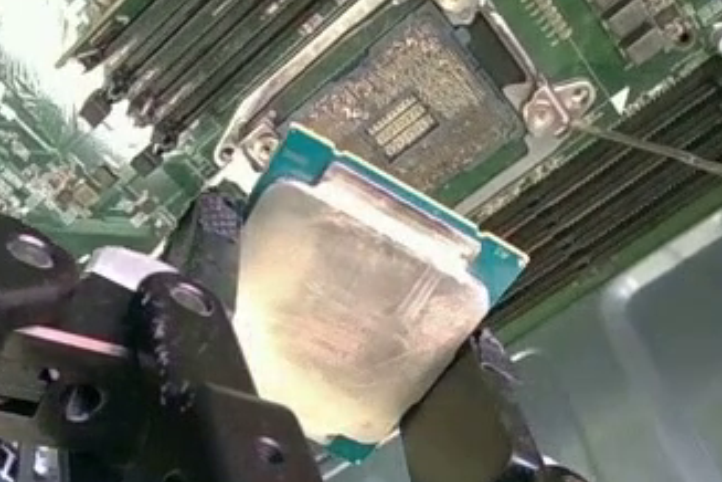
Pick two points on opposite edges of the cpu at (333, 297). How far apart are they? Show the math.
Real size ≈ 4.1 cm
Edge pixels: (239, 241), (447, 365)
Size in pixels = sqrt((447 - 239)^2 + (365 - 241)^2) = 242 px
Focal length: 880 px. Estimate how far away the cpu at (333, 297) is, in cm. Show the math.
Distance = focal length * real size / size in pixels = 880 * 4.1 / 242 = 14.9 cm
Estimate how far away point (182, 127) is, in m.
0.270
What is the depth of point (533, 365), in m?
0.304
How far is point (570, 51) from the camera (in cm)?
25.8
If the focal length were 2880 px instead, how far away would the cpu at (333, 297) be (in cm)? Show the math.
Distance = focal length * real size / size in pixels = 2880 * 4.1 / 242 = 48.8 cm
